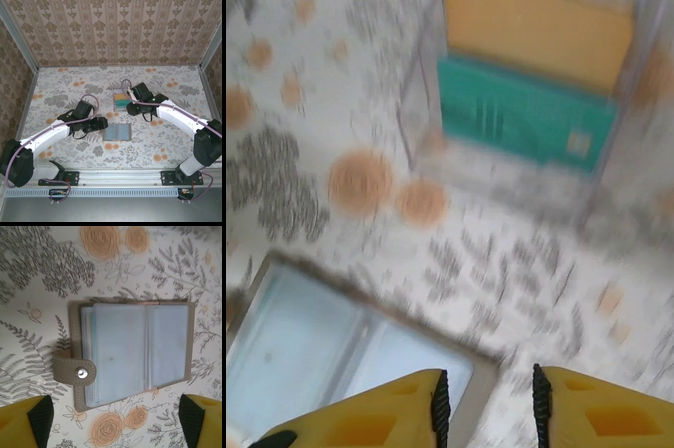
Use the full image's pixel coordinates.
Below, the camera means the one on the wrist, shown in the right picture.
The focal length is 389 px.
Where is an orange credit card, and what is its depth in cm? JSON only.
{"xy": [537, 35], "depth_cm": 17.6}
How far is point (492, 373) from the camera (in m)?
0.214
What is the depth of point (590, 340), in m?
0.209
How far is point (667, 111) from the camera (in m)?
0.215
